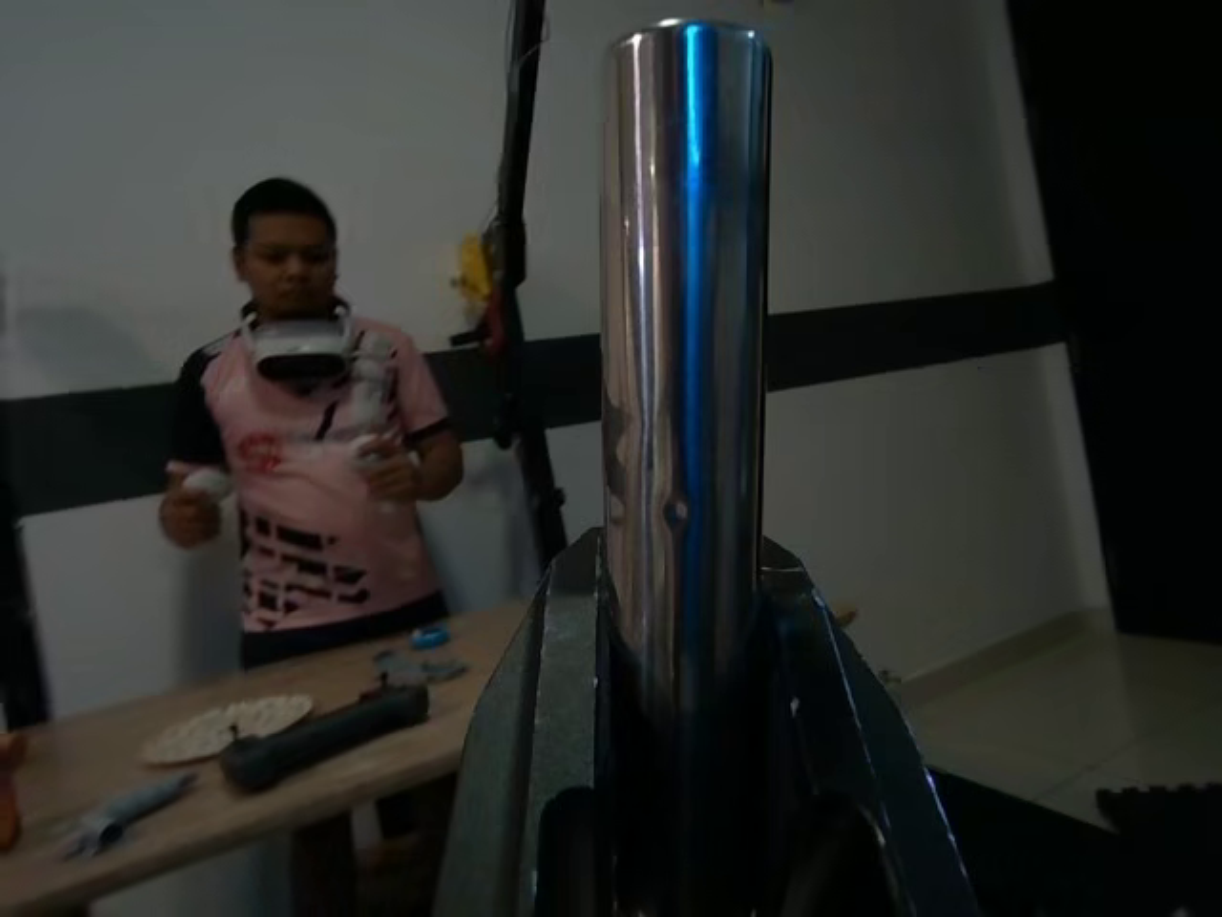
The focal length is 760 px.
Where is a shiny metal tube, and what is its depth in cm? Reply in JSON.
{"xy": [690, 85], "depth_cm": 6.9}
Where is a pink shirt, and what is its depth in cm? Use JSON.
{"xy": [333, 554], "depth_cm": 113.2}
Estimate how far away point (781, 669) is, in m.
0.072
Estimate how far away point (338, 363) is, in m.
1.167
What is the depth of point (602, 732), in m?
0.067
